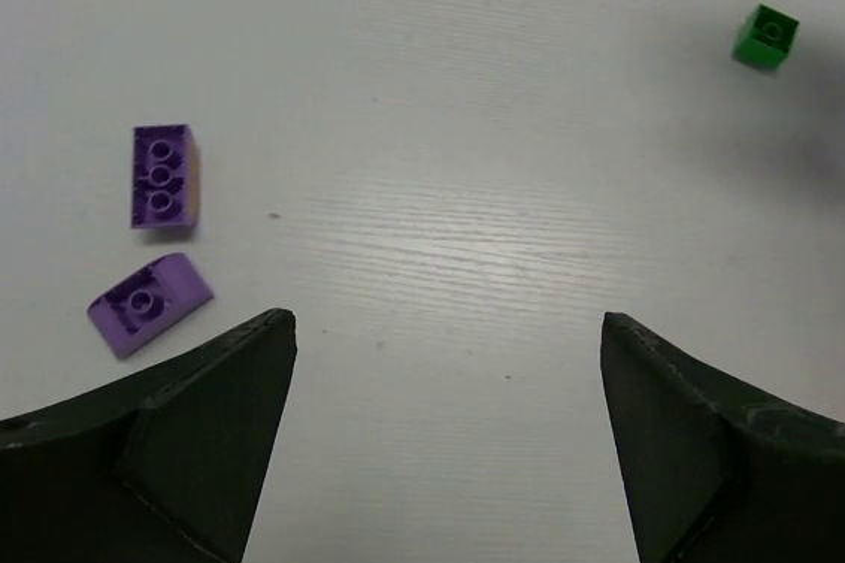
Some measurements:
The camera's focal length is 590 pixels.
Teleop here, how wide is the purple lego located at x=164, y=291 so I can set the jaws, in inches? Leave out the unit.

1.4

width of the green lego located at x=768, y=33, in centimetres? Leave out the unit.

3.7

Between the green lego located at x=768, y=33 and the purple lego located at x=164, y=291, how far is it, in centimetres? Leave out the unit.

43.5

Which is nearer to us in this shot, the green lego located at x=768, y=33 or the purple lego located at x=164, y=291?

purple lego

